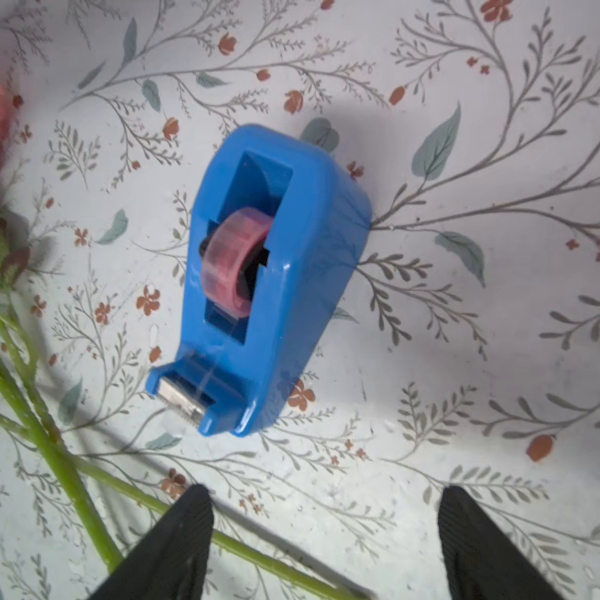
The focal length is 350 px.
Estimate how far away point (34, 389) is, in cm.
21.4
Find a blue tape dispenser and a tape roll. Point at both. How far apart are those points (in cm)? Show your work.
Blue tape dispenser: at (282, 212), depth ≈ 12.4 cm
Tape roll: at (230, 258), depth ≈ 12.3 cm
Offset across the image ≈ 2.4 cm
Depth offset = 12.4 - 12.3 = 0.1 cm
Total distance = sqrt(offset across the image^2 + depth offset^2) = sqrt(2.4^2 + 0.1^2) = 2.4 cm
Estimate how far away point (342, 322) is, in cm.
16.6
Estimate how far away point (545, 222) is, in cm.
14.2
